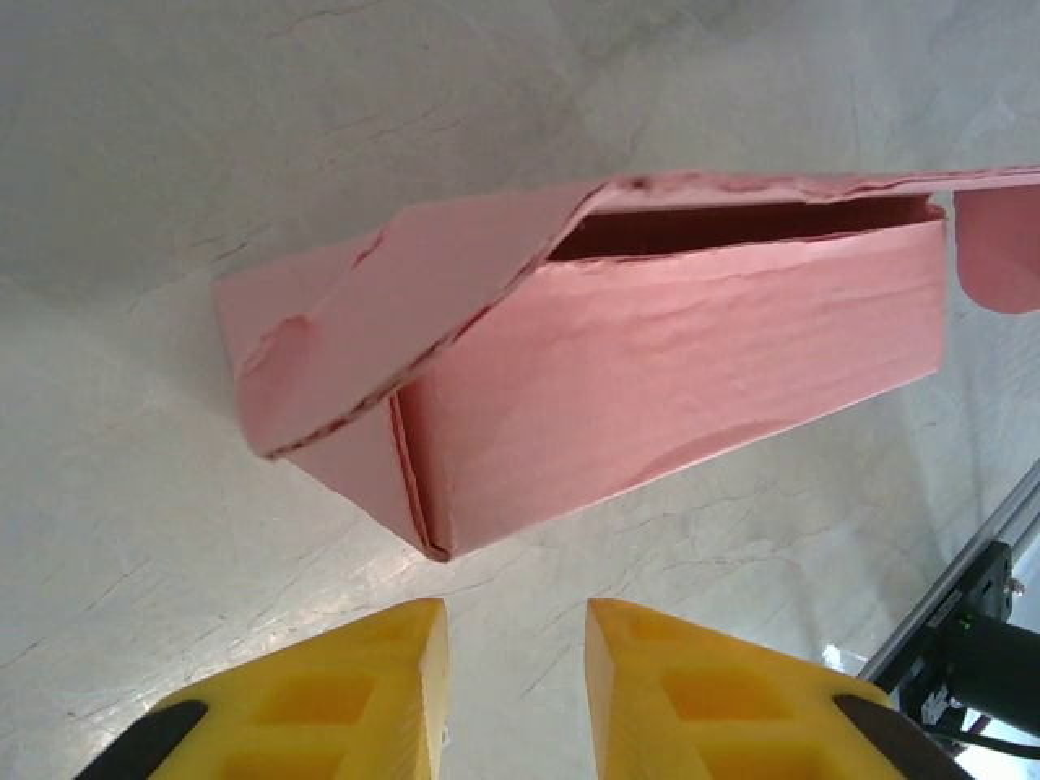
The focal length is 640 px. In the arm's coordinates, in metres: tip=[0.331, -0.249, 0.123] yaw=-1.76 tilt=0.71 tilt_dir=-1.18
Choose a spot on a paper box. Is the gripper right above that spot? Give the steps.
Paper box: at (481, 366)
Where the gripper would land: (297, 494)
Error right in the picture ≈ -0.007 m (as if seen from straight overhead; perspective puts the point's pixel right of the landing spot)
Error up in the picture ≈ 0.039 m
Picture right, in the arm's axes = (cos(yaw), sin(yaw)) = (cos(-1.76), sin(-1.76)) = (-0.188, -0.982)
Picture up, in the arm's axes = (-sin(yaw), cos(yaw)) = (0.982, -0.188)
Move = error right * picture right + error up * picture up = -0.007 * (-0.188, -0.982) + 0.039 * (0.982, -0.188) = (0.040, 0.000) m
New position = tip + move = (0.331, -0.249) + (0.040, 0.000) = (0.371, -0.249) m
Length of the move = sqrt(0.040^2 + 0.000^2) = 0.040 m
Lined up (within 0.02 m)? 0.040 >= 0.02, so no
